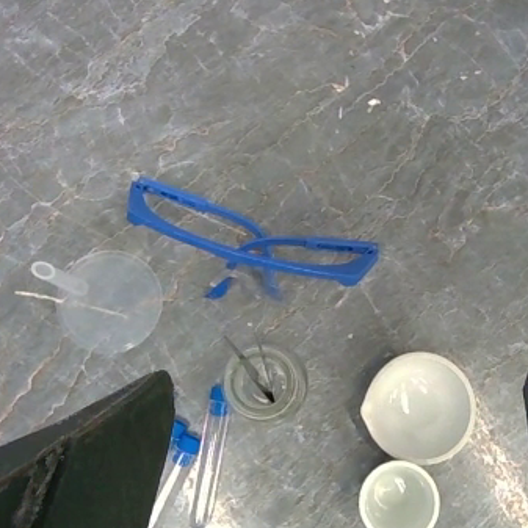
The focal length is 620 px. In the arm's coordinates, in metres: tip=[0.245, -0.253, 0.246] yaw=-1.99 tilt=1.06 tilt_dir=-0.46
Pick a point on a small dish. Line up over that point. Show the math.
Small dish: pixel (417, 409)
Where the gripper would land: (323, 406)
Error right in the image: about 0.056 m
Error up in the image: about -0.002 m
Image right, in the arm's axes = (cos(yaw), sin(yaw)) = (cos(-1.99), sin(-1.99)) = (-0.407, -0.913)
Image up, in the arm's axes = (-sin(yaw), cos(yaw)) = (0.913, -0.407)
Move = error right * image right + error up * image up = 0.056 * (-0.407, -0.913) + (-0.002) * (0.913, -0.407) = (-0.025, -0.050) m
Target = tip + move = (0.245, -0.253) + (-0.025, -0.050) = (0.220, -0.303) m
Distance to move = sqrt((-0.025)^2 + (-0.050)^2) = 0.056 m
Lined up before the move (within 0.02 m)? 0.056 >= 0.02, so no
